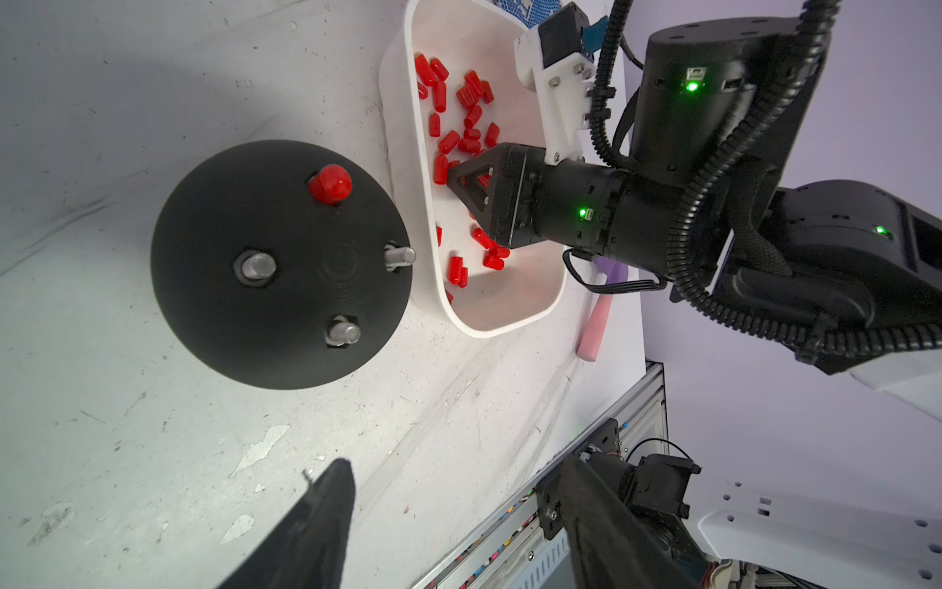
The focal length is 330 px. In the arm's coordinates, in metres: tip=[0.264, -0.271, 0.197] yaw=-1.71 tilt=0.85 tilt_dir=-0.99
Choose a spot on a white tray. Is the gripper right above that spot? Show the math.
White tray: pixel (510, 327)
Spot straight below the gripper: (296, 377)
Error right in the image ~ 0.148 m
Error up in the image ~ 0.031 m
Image right, in the arm's axes = (cos(yaw), sin(yaw)) = (cos(-1.71), sin(-1.71)) = (-0.139, -0.990)
Image up, in the arm's axes = (-sin(yaw), cos(yaw)) = (0.990, -0.139)
Move = error right * image right + error up * image up = 0.148 * (-0.139, -0.990) + 0.031 * (0.990, -0.139) = (0.010, -0.151) m
New position = tip + move = (0.264, -0.271) + (0.010, -0.151) = (0.274, -0.422) m
Length of the move = sqrt(0.010**2 + (-0.151)**2) = 0.151 m
Lined up (within 0.02 m)? 0.151 >= 0.02, so no
